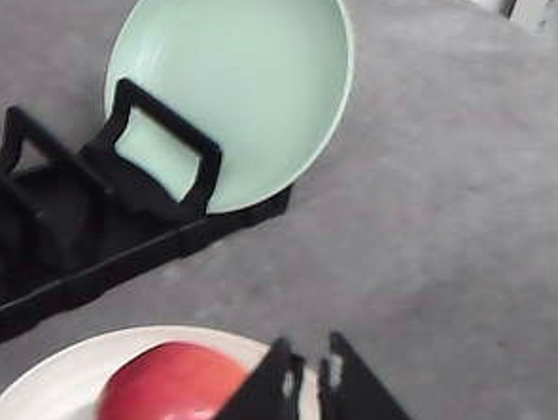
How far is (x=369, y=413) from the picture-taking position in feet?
0.338

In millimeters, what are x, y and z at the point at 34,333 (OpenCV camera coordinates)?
(-140, 71, 507)

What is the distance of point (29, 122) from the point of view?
0.549 m

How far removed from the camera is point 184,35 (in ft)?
2.113

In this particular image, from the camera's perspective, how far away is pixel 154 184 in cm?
59.8

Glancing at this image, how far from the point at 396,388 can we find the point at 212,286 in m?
0.135

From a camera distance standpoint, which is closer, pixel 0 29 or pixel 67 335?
pixel 67 335

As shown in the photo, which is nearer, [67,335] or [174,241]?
[67,335]

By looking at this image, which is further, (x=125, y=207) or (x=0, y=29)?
(x=0, y=29)

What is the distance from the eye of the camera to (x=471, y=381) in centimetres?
54.9

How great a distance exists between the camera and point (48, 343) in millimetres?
504

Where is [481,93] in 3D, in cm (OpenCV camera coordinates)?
(21.1, -12.1, 88.1)

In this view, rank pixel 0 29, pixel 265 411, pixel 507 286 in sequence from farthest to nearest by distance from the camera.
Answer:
pixel 0 29 → pixel 507 286 → pixel 265 411

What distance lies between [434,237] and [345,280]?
0.334ft

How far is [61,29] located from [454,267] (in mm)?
425

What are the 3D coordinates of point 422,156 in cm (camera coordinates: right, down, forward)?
(12.7, -4.8, 75.5)

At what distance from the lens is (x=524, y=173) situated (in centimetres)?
77.1

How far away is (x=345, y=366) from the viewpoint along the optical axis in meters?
0.115

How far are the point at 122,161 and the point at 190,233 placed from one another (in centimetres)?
8.0

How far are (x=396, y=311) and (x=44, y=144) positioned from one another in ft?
0.837

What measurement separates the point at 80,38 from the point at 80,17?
42 millimetres

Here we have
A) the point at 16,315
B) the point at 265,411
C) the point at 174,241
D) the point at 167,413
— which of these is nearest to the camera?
the point at 265,411

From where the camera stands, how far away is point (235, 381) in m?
0.409
